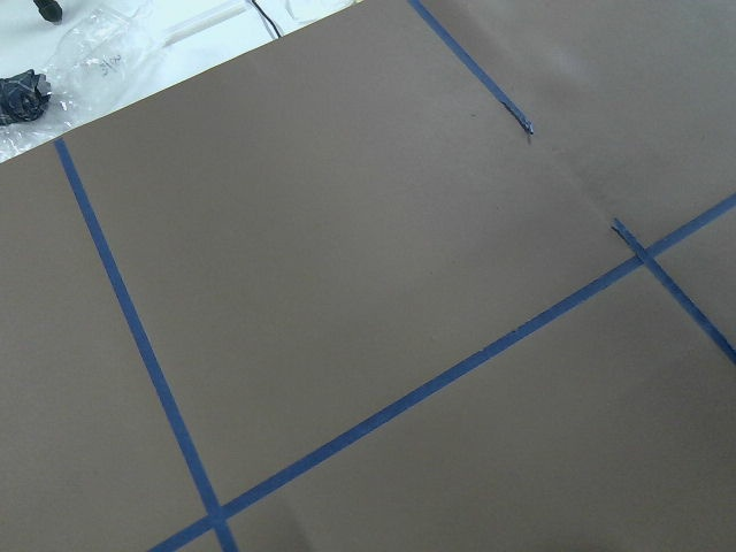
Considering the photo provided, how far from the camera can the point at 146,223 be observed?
0.400 m

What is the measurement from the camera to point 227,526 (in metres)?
0.319

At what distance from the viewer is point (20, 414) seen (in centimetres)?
33.8

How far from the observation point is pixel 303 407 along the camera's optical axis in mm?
350

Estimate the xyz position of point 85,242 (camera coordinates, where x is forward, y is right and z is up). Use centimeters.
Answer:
(39.1, -20.7, 2.7)

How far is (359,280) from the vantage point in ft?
1.280

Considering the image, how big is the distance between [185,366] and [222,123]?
20.5cm

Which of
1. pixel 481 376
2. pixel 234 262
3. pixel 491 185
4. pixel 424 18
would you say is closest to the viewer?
pixel 481 376

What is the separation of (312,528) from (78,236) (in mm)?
264

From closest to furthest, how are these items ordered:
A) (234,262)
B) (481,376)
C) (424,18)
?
(481,376), (234,262), (424,18)

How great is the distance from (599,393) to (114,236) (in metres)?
0.363

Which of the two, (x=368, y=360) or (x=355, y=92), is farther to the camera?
(x=355, y=92)

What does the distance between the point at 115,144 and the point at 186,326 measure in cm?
17.1

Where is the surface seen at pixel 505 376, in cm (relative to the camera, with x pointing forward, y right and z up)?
(36.6, 9.4, -6.7)

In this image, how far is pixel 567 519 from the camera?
0.331 metres

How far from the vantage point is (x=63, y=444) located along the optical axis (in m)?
0.332

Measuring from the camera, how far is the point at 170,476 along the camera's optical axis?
1.077ft

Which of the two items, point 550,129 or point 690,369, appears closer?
point 690,369

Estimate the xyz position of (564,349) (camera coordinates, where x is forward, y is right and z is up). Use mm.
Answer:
(377, 138, -49)

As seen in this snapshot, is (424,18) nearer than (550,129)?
No

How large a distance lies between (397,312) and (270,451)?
0.126 metres

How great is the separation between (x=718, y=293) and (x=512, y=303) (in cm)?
15.9

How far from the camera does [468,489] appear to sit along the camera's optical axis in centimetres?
33.5
